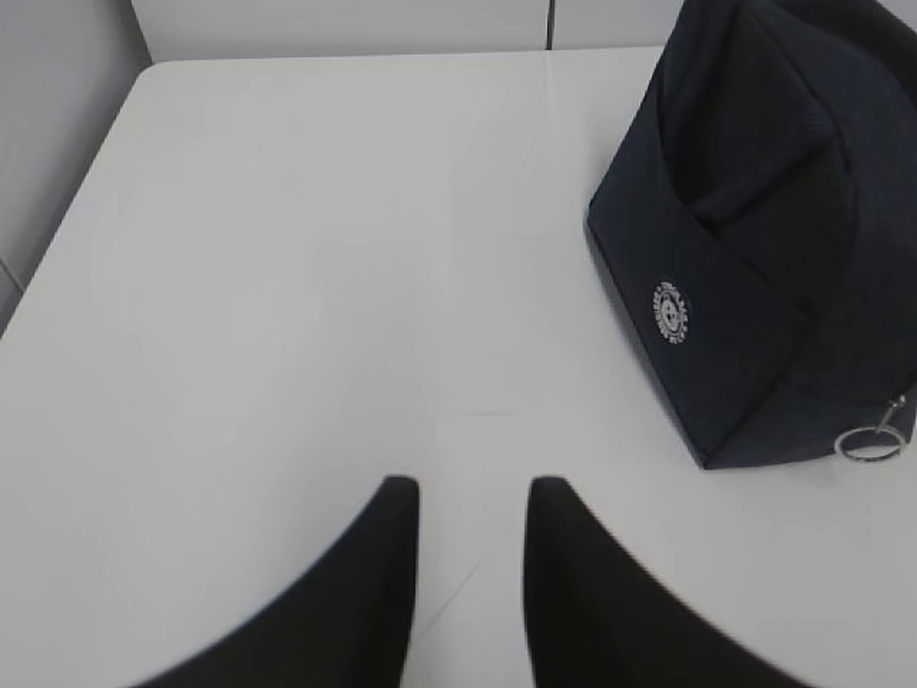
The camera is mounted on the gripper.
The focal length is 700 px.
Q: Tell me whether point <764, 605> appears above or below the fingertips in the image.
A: below
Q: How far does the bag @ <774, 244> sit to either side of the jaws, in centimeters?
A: 13 to the right
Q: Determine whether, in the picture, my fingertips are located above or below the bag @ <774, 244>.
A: below
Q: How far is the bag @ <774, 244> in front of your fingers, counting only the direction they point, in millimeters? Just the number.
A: 200
